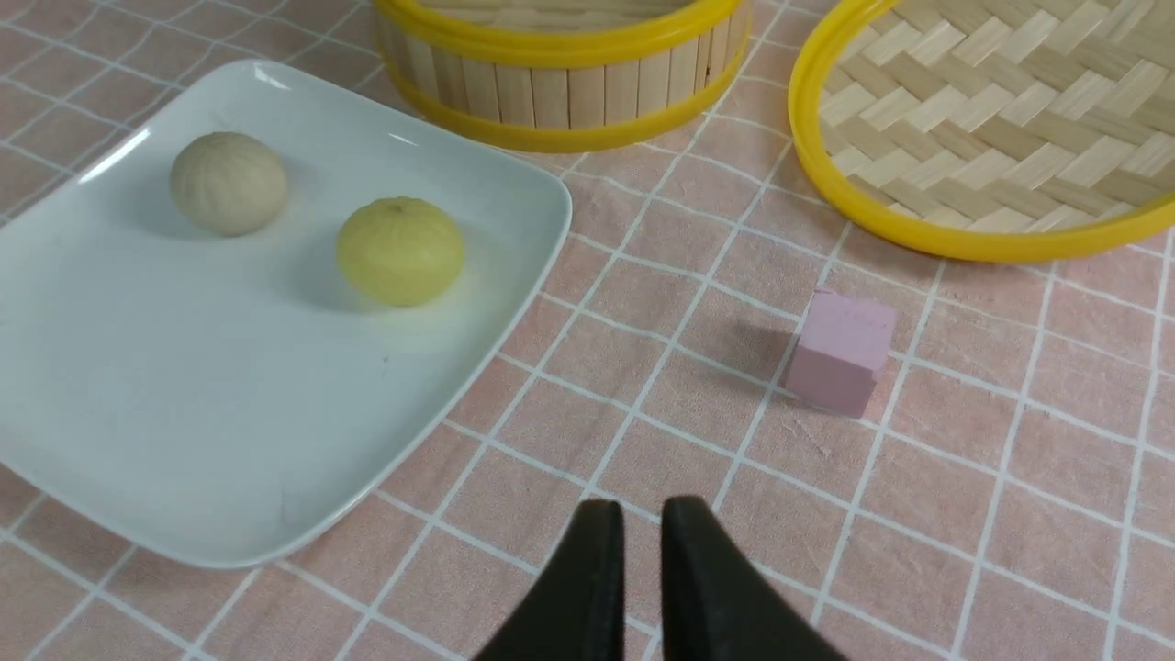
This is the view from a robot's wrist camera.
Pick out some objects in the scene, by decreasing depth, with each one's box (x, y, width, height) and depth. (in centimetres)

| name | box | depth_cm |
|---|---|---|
| bamboo steamer basket | [789, 0, 386, 262] | 44.0 |
| bamboo steamer basket | [375, 0, 377, 152] | 42.0 |
| beige round vegetable | [170, 132, 117, 105] | 38.9 |
| white tray | [0, 62, 571, 506] | 35.9 |
| beige round vegetable | [337, 196, 127, 111] | 35.4 |
| pink cube | [784, 289, 112, 129] | 33.0 |

